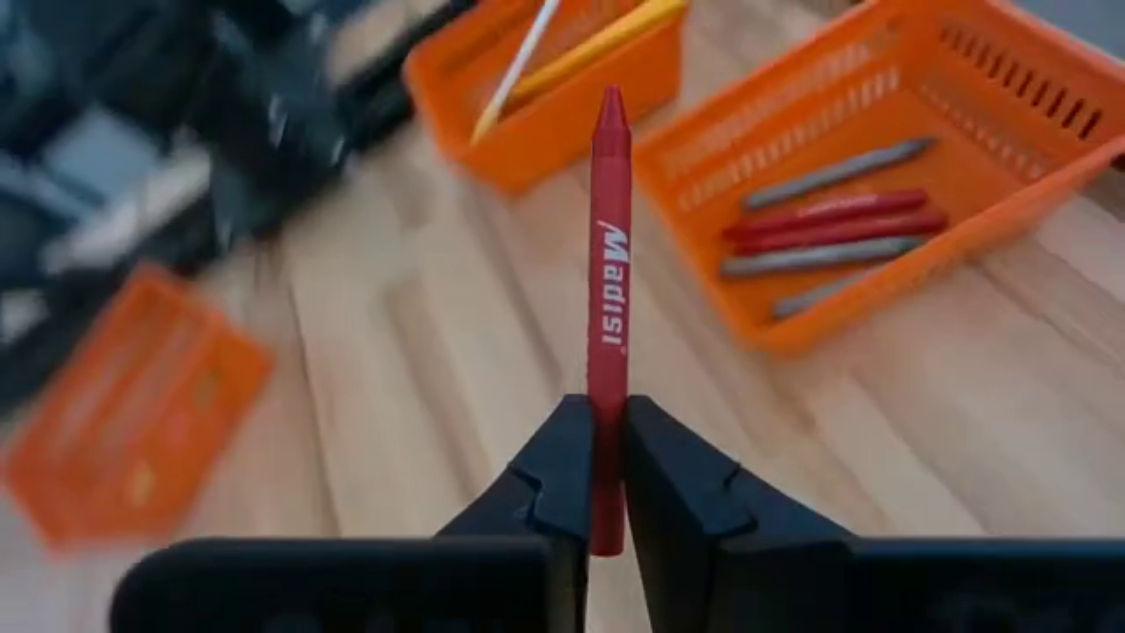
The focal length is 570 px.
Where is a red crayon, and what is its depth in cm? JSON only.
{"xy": [865, 204], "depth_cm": 25.2}
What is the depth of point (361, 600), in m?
0.036
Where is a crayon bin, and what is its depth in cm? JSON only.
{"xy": [127, 473], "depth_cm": 31.3}
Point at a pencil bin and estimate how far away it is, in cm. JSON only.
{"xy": [955, 71], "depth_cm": 25.2}
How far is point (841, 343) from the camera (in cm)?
24.0
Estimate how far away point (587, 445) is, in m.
0.083
